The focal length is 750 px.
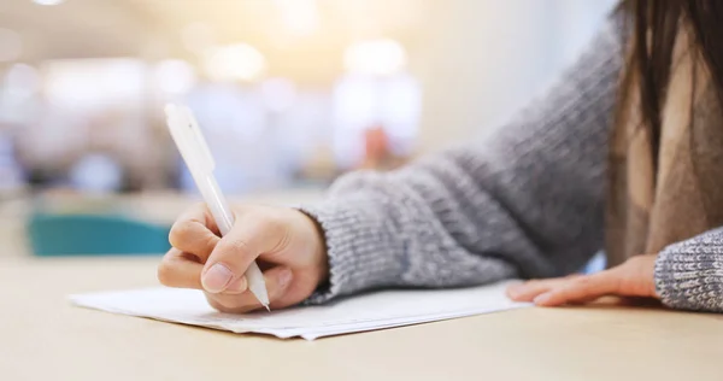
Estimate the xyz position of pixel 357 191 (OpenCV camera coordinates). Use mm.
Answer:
(-4, 1, 632)

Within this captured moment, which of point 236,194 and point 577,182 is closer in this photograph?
point 577,182

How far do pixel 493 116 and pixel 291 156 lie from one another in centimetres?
202

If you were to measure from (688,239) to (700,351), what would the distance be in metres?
0.16

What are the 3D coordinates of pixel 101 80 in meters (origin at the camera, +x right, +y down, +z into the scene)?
(-1.44, -0.61, 4.16)

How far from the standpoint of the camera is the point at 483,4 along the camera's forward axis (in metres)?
2.20

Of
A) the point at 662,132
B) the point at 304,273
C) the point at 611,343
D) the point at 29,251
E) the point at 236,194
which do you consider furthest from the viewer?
the point at 236,194

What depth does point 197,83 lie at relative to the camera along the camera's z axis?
4168 millimetres

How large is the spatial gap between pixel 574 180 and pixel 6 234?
2.22 m

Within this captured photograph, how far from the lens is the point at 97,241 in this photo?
147 centimetres

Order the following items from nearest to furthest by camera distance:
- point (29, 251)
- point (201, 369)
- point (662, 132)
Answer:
point (201, 369) → point (662, 132) → point (29, 251)

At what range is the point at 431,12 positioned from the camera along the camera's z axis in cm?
239

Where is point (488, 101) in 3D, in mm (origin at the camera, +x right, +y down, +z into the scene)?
(376, -262, 2217)

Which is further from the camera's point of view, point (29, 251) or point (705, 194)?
point (29, 251)

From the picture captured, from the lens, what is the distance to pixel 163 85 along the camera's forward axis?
4145mm

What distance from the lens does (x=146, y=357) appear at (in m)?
0.34

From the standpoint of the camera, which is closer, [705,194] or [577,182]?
[705,194]

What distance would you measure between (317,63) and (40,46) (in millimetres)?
1562

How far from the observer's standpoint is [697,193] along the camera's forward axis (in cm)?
55

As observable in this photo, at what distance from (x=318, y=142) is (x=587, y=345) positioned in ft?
12.6

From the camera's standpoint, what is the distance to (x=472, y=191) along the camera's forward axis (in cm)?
68

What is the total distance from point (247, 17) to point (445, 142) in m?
1.55

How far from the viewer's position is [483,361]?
1.11ft
